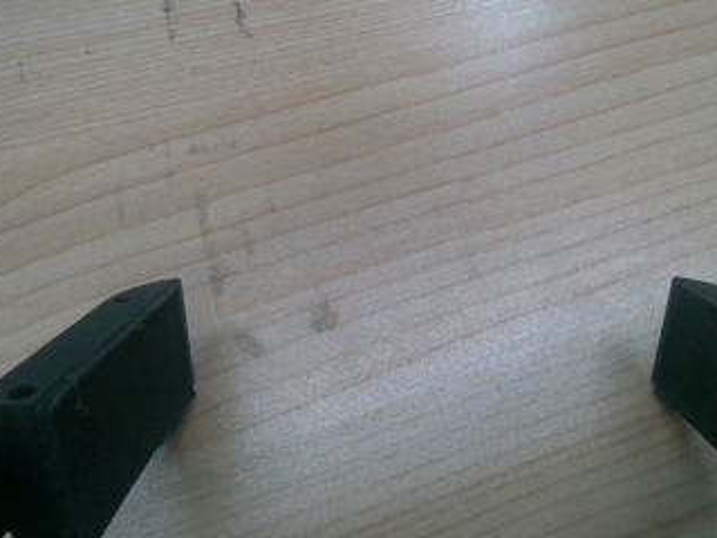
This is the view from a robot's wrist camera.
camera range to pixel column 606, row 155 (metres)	0.123
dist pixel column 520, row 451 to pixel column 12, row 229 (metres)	0.126
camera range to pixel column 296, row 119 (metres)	0.130
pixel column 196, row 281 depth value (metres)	0.111
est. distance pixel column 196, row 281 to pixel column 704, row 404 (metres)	0.099
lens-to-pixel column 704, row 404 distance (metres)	0.072
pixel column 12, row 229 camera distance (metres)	0.118
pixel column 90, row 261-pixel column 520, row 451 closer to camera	pixel column 520, row 451
